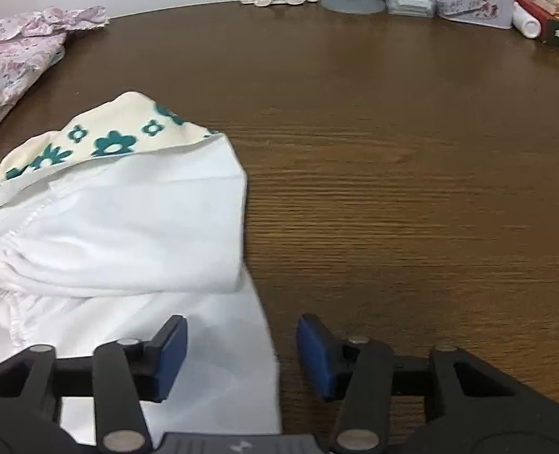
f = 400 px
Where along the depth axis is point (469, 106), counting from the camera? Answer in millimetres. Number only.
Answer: 284
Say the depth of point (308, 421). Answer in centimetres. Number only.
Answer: 13.6
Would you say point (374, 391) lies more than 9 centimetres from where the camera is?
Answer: no
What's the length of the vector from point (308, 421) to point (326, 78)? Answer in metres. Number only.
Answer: 0.269
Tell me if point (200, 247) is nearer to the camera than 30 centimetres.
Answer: yes
